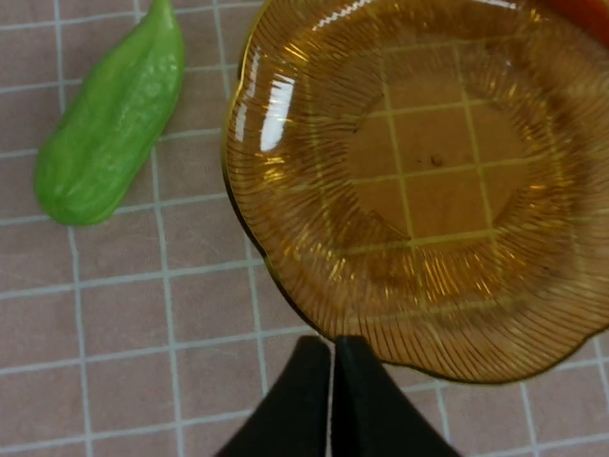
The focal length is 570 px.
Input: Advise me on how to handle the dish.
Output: Grip the rim gently; it may be breakable.
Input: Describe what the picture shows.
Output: A translucent amber dish with a scalloped rim sits on a tiled surface beside a green vegetable-like object, with an orange-red object partly visible at the top right and a dark gripper at the bottom.
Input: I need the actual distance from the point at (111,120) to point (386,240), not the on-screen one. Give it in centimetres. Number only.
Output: 15.9
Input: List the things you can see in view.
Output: green vegetable-like object, amber dish, part of an orange-red object, tiled surface, dark gripper
